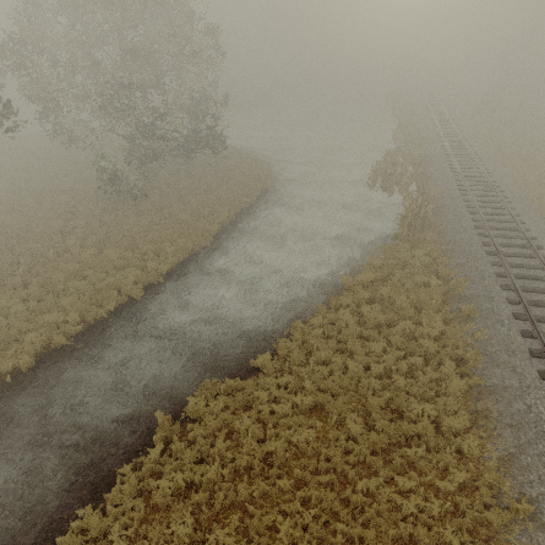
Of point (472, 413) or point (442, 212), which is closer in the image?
point (472, 413)

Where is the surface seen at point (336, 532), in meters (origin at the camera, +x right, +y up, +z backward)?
(1.43, -5.90, -8.72)

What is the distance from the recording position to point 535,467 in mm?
9534

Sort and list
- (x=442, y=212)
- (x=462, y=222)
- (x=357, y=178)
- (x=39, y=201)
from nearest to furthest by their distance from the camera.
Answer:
(x=462, y=222) < (x=442, y=212) < (x=39, y=201) < (x=357, y=178)

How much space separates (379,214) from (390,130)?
86.9 ft

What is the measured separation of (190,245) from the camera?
21.0m

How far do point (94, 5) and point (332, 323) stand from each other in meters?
21.7

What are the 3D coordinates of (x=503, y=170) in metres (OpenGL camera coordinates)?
(16.56, 7.25, -29.71)

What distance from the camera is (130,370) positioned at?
1341cm

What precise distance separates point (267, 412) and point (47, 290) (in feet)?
41.3

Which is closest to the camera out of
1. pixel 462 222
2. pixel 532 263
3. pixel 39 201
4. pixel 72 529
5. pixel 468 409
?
pixel 72 529

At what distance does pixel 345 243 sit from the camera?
21.8 m

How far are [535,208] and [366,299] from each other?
552 inches

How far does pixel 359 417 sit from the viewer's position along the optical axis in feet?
37.7

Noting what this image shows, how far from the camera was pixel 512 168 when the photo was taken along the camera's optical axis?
31151 millimetres

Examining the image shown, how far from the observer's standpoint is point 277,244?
72.0 ft

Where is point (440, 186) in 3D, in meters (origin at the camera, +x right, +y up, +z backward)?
(11.09, 5.65, -27.19)

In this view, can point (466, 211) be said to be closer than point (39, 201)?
Yes

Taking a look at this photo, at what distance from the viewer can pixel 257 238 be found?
2263cm

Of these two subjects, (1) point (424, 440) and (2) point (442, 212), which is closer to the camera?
(1) point (424, 440)

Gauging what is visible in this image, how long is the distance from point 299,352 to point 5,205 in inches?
1039
